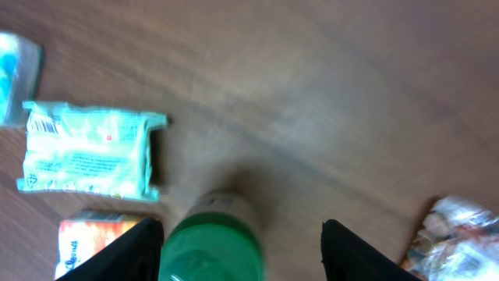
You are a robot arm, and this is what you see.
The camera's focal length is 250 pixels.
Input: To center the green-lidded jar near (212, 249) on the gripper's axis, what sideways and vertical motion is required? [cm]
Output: Go 1.7 cm left and 3.1 cm down.
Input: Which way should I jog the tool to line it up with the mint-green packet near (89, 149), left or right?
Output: I'm going with left.
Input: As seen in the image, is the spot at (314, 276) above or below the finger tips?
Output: The spot at (314, 276) appears below the finger tips in the image.
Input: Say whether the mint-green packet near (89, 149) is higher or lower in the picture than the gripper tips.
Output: The mint-green packet near (89, 149) is higher in the picture.
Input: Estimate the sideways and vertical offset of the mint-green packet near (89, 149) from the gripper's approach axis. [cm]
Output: Shift 12.9 cm left and 2.1 cm down.
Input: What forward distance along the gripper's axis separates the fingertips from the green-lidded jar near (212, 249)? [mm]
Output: I'd say 20 mm.
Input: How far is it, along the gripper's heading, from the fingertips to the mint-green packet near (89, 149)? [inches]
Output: I'd say 4.3 in.
